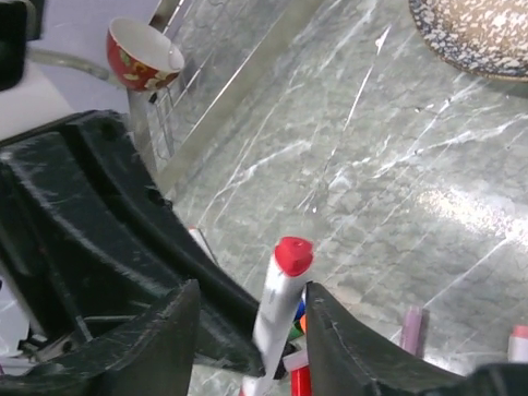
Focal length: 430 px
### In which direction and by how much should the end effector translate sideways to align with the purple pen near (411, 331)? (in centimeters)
Right by 10.3 cm

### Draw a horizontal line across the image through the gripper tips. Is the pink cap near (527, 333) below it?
Yes

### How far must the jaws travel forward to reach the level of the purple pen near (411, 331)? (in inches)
Approx. 2.2 in

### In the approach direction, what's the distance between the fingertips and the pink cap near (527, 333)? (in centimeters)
Approx. 3.1 cm

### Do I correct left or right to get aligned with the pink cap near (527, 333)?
Right

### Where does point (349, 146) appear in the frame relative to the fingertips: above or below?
Above

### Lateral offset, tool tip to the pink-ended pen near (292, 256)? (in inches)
Right by 0.5 in

